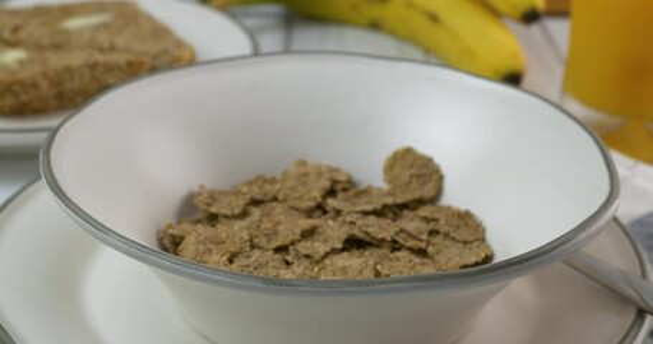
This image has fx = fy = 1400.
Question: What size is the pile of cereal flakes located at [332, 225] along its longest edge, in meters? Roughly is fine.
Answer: The physical length of the pile of cereal flakes located at [332, 225] comes to roughly 0.11 m.

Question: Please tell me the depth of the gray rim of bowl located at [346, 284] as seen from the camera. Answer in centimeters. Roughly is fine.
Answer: The gray rim of bowl located at [346, 284] is at a depth of 37 cm.

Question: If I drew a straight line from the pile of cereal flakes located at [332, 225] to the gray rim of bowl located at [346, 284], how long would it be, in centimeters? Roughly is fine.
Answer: The distance of the pile of cereal flakes located at [332, 225] from the gray rim of bowl located at [346, 284] is about 10 cm.

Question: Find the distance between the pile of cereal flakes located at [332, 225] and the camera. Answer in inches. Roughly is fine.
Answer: Along the camera's viewing axis, the pile of cereal flakes located at [332, 225] is 18 in out.

